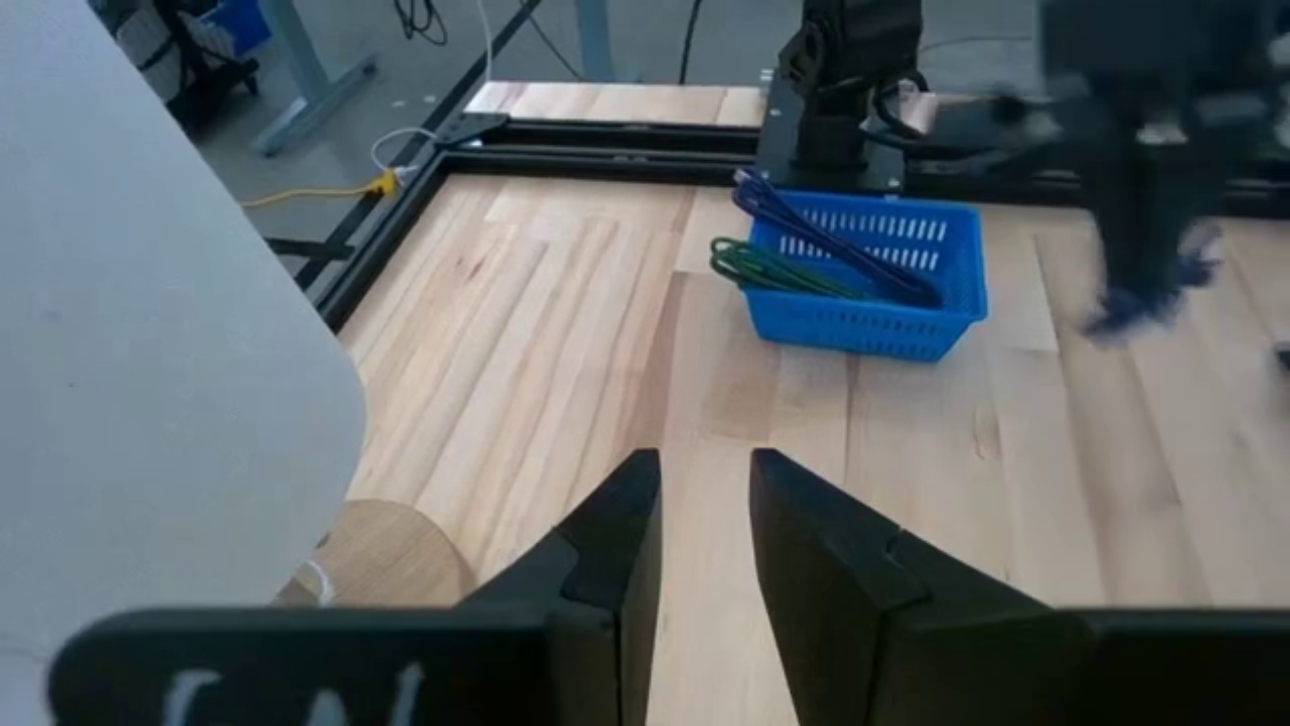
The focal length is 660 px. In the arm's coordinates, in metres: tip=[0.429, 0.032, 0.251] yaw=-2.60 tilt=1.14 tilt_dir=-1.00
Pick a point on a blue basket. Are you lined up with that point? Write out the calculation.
Blue basket: pixel (924, 234)
Going straight down, the gripper lands: below the picture
Gap right in the picture ≈ 0.177 m
Gap up in the picture ≈ 0.342 m
Picture right, in the arm's axes = (cos(yaw), sin(yaw)) = (cos(-2.60), sin(-2.60)) = (-0.857, -0.516)
Picture up, in the arm's axes = (-sin(yaw), cos(yaw)) = (0.516, -0.857)
Move = gap right × picture right + gap up × picture up = 0.177 × (-0.857, -0.516) + 0.342 × (0.516, -0.857) = (0.025, -0.384) m
New position = tip + move = (0.429, 0.032) + (0.025, -0.384) = (0.454, -0.352) m
Length of the move = √(0.025² + (-0.384)²) = 0.385 m
Lined up (within 0.02 m)? 0.385 ≥ 0.02, so no
